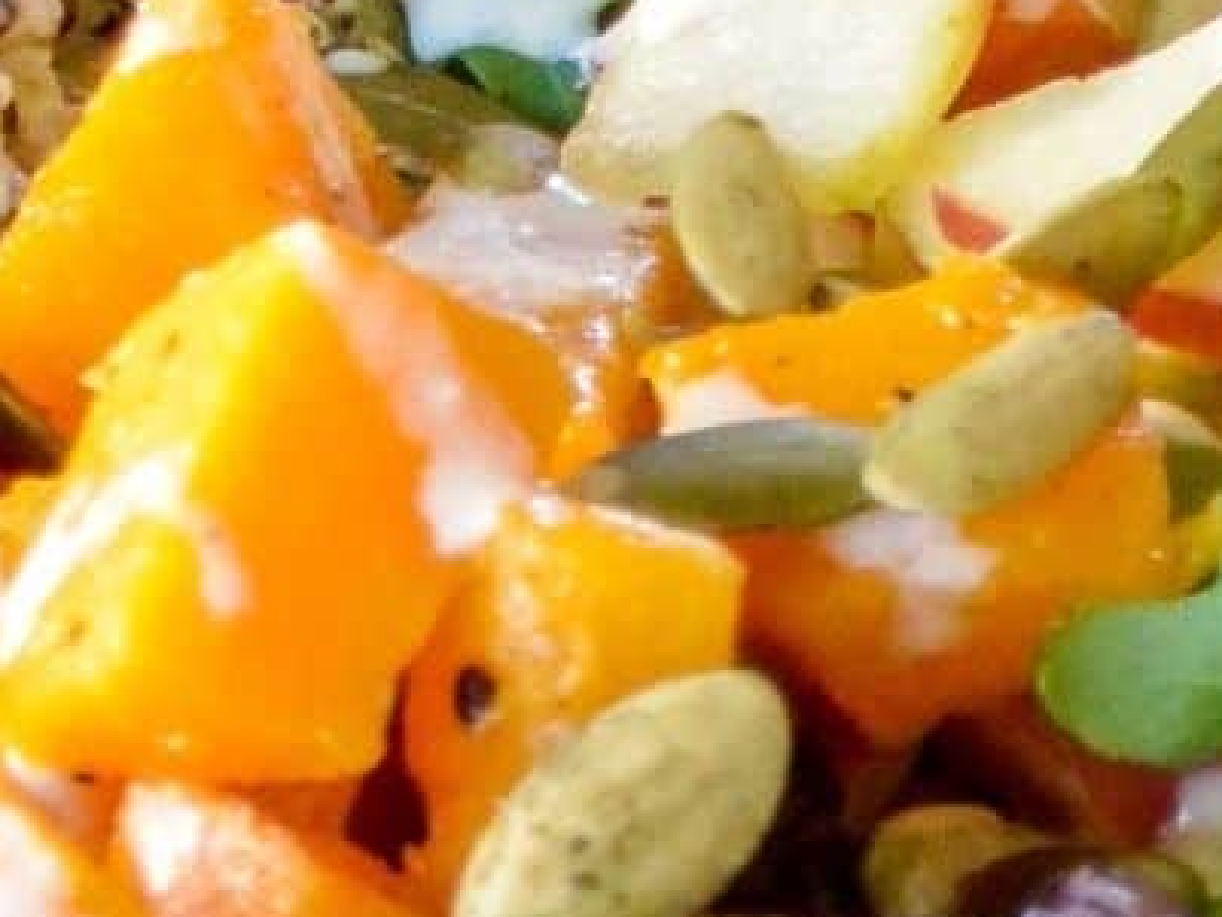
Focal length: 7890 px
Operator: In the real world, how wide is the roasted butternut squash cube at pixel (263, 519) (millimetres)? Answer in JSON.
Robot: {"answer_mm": 17}
